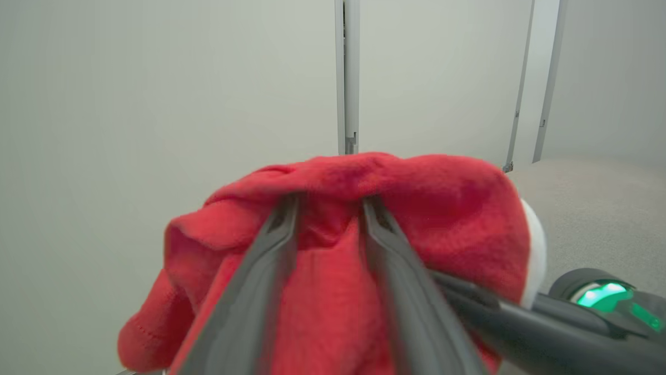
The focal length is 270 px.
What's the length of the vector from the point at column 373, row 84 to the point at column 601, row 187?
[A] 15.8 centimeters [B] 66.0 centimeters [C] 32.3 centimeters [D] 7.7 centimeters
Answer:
B
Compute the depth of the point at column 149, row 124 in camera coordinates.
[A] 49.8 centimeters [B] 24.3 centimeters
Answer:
A
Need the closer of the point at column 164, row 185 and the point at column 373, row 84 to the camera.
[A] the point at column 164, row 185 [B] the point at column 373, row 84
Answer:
A
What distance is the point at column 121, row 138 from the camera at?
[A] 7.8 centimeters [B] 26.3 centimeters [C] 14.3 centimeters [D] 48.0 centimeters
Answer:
D
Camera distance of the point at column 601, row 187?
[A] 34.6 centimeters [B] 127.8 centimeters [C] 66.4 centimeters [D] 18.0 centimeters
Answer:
C
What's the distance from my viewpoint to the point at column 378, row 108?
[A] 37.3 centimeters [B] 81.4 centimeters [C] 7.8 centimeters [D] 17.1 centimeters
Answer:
B
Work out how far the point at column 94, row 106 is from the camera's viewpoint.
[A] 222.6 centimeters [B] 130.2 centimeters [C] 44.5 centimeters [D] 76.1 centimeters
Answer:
C
